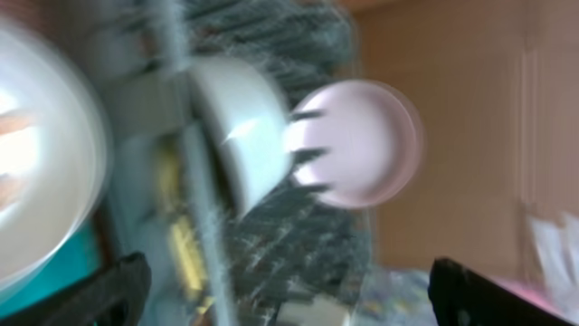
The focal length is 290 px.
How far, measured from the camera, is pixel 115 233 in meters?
0.197

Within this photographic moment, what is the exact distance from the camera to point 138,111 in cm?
17.1

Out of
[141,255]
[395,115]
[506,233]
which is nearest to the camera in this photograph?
[141,255]

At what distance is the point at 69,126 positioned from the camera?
157 mm

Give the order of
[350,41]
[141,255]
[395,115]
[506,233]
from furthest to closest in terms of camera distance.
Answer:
[506,233] > [350,41] > [395,115] > [141,255]

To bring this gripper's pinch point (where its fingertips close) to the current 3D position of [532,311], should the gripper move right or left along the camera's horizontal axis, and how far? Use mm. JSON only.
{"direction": "right", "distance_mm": 51}

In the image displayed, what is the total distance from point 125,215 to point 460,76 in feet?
2.760

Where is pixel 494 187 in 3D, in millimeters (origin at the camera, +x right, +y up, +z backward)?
(536, -63, -766)

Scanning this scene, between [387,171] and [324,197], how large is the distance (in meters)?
0.104

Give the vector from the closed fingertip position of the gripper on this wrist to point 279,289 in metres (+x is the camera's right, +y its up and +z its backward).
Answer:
(-0.014, -0.133, -0.294)

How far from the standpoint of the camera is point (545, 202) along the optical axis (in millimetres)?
724

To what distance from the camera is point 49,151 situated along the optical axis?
0.161 meters

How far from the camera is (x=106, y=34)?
0.549ft

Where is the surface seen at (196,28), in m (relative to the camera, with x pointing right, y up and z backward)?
(-0.093, 0.135, -0.291)

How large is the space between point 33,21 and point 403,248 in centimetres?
94.1

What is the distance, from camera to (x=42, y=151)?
0.162 meters

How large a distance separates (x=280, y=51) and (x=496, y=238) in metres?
0.758

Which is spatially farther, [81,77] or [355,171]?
[355,171]

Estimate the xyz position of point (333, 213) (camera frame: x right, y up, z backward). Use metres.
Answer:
(0.084, -0.097, -0.579)

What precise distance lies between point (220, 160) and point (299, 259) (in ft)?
1.064

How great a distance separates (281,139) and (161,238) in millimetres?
99

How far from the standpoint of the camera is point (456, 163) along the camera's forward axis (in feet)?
2.611

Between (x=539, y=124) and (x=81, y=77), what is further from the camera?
(x=539, y=124)

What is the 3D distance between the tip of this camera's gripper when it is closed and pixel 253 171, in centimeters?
8.2

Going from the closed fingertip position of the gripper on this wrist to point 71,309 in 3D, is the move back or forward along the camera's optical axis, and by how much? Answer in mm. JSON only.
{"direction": "back", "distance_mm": 33}

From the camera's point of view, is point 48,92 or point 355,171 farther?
point 355,171

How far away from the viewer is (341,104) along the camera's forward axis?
42.7 centimetres
